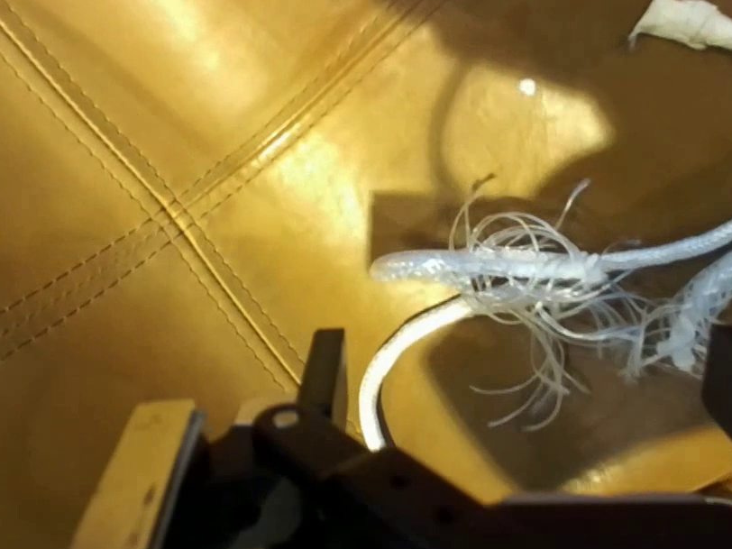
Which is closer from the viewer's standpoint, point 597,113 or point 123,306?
point 597,113

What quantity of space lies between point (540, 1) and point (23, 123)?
7.28 inches

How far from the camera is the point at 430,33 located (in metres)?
0.225

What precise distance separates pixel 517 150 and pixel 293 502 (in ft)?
0.517

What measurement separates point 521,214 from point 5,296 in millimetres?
174

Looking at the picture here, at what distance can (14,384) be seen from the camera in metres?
0.210

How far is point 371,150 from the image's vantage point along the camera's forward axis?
244 mm

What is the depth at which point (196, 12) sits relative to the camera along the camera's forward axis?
245 millimetres

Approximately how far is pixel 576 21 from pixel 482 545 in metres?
0.183

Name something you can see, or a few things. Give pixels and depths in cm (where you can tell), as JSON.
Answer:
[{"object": "tan chair seat", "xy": [14, 254], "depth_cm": 23.0}, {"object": "frayed white rope", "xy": [518, 269]}]

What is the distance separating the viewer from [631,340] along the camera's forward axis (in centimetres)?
23.3

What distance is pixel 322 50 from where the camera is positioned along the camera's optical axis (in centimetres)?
23.8

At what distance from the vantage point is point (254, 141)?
0.836 ft

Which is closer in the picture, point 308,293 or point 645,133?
point 645,133

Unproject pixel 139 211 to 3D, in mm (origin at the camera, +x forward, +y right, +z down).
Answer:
(261, -87, -24)

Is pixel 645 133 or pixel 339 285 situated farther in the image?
pixel 339 285

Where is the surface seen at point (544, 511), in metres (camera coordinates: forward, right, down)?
(0.090, 0.025, 0.033)

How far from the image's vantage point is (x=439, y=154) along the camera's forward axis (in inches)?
9.32
